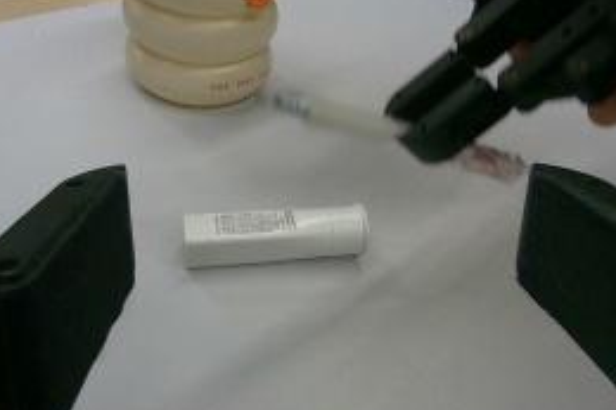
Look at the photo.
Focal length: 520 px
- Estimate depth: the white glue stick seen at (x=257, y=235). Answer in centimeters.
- 23.9 centimeters.
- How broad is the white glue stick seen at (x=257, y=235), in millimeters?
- About 24 millimeters.
